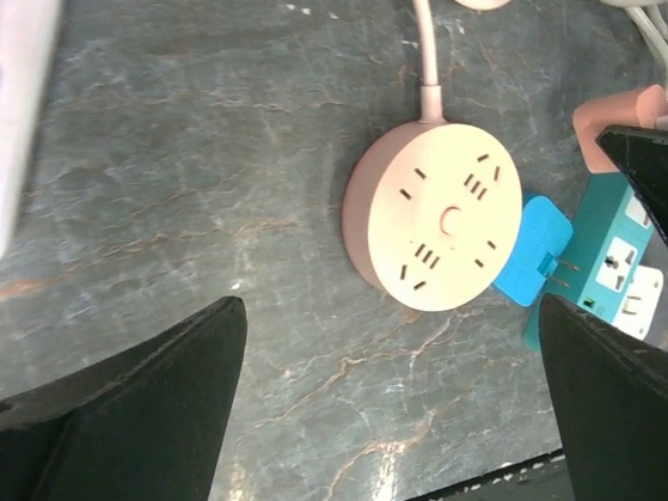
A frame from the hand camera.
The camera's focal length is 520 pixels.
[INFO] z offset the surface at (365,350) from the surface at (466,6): 5.0 centimeters
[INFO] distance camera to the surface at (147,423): 9.5 centimeters
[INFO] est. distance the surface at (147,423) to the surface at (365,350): 21.3 centimeters
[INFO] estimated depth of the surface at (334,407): 30.1 centimeters
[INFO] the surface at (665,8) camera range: 29.9 centimeters
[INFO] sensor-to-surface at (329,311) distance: 28.3 centimeters
